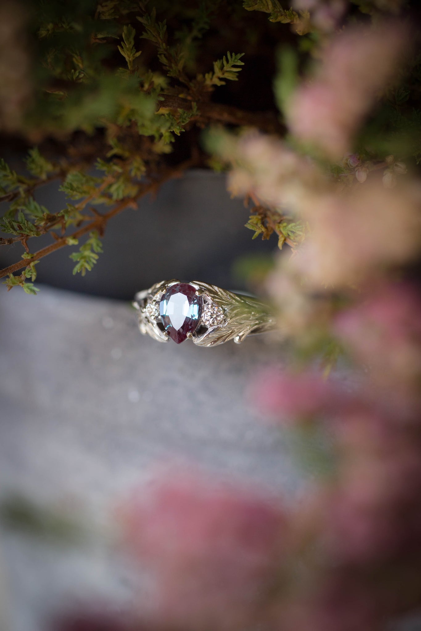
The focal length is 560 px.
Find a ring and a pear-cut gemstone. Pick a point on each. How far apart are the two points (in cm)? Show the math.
Ring: at (199, 313), depth ≈ 7.1 cm
Pear-cut gemstone: at (180, 311), depth ≈ 7.0 cm
Gap across the image ≈ 0.2 cm
Depth gap = 7.1 - 7.0 = 0.1 cm
Straight-line distance = sqrt(gap across the image^2 + depth gap^2) = sqrt(0.2^2 + 0.1^2) = 0.2 cm
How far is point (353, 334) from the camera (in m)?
0.086
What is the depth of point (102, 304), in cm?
10.3
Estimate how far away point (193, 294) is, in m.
0.071
